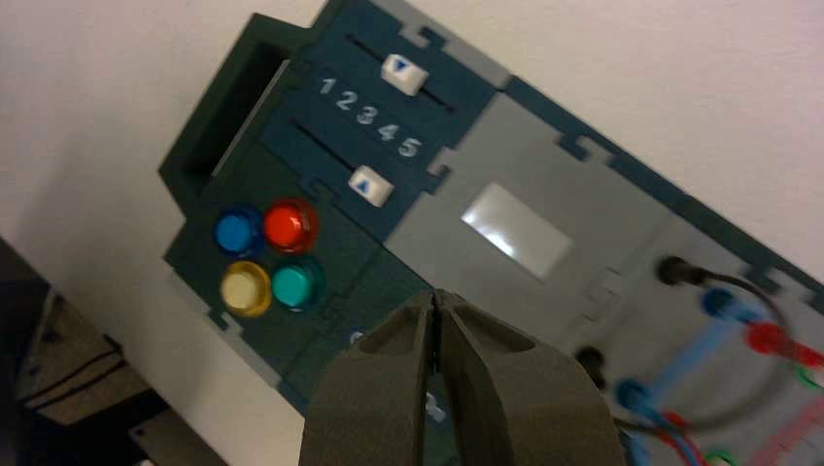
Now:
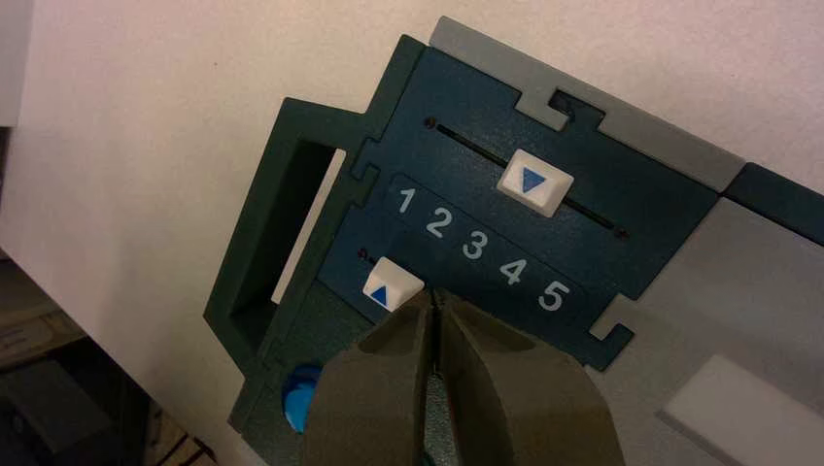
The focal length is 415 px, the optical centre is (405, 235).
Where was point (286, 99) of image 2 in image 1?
[254, 14]
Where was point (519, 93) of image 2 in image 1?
[402, 26]
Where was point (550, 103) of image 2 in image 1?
[419, 33]
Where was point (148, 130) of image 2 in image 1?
[113, 52]
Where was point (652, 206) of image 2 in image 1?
[465, 94]
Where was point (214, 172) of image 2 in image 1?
[171, 93]
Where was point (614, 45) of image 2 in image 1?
[480, 35]
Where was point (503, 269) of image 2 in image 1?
[380, 130]
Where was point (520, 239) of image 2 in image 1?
[392, 111]
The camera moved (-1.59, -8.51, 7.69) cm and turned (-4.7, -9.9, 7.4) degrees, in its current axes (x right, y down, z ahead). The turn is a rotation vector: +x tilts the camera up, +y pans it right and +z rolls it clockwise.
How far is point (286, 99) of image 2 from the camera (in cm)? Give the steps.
In image 1: (254, 14)
Lens distortion: small
Corrected for the turn = (254, 14) rotated by (4.7, 9.9, -7.4) degrees = (297, -1)
Disparity in y = -1 - 99 = -100 px
Pixels from centre = -1 - 235 = -236 px
Depth = (focal length · move down - pixels from centre · move ahead) / disparity = (415 · (-8.51) - (-236) · 7.69) / (-100) = (-3531.65 - (-1814.84)) / (-100) = -1716.81 / (-100) = 17.2 cm
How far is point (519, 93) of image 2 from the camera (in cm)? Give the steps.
In image 1: (402, 26)
Lens distortion: small
Corrected for the turn = (402, 26) rotated by (4.7, 9.9, -7.4) degrees = (445, -23)
Disparity in y = -23 - 93 = -116 px
Pixels from centre = -23 - 235 = -258 px
Depth = (focal length · move down - pixels from centre · move ahead) / disparity = (415 · (-8.51) - (-258) · 7.69) / (-116) = (-3531.65 - (-1984.02)) / (-116) = -1547.63 / (-116) = 13.3 cm
